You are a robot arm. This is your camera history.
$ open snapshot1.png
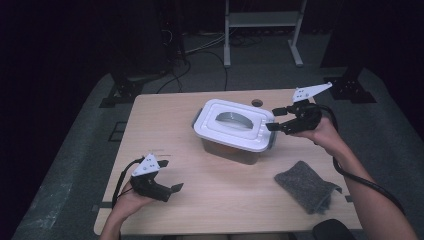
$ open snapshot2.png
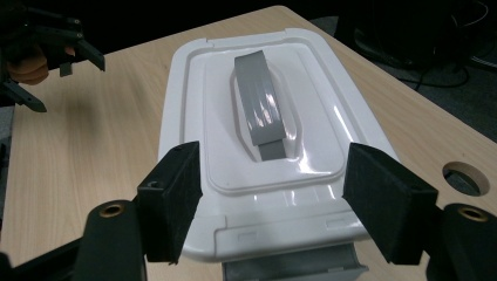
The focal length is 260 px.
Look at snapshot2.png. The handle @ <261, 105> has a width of 2.4 centimetres.
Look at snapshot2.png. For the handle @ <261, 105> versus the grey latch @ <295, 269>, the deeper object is the handle.
